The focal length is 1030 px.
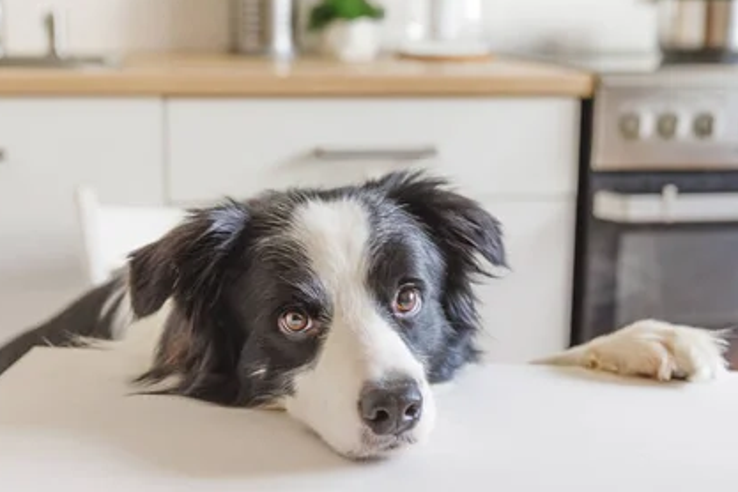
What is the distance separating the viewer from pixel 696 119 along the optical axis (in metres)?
2.36

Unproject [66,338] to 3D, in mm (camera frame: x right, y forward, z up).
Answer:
(-437, 1484, -134)

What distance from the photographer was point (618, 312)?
239 cm

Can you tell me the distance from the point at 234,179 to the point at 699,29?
1.22 meters

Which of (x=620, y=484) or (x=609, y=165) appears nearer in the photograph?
(x=620, y=484)

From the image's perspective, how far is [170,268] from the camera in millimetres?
1089

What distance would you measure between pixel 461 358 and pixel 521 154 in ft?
3.92

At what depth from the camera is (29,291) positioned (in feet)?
7.60

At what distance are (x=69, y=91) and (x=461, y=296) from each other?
4.10ft

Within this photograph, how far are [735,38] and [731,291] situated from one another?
2.09ft

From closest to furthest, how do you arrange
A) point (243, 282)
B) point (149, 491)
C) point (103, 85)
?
point (149, 491)
point (243, 282)
point (103, 85)

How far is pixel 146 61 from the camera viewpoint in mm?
2636

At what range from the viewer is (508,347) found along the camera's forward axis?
95.3 inches

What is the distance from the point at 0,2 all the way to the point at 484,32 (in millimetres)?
1363

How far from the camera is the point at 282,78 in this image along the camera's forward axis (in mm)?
2236

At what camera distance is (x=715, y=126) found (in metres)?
2.37

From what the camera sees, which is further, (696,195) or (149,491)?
(696,195)

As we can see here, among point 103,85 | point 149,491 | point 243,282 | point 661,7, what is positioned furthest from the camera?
point 661,7

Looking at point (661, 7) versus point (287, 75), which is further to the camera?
point (661, 7)

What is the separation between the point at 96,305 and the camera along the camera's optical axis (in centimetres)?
151

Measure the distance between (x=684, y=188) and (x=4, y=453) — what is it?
187 cm

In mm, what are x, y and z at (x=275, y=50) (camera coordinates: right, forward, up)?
(-257, 2850, 536)

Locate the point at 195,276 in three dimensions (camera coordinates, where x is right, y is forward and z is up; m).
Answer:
(-0.19, 1.14, -0.03)
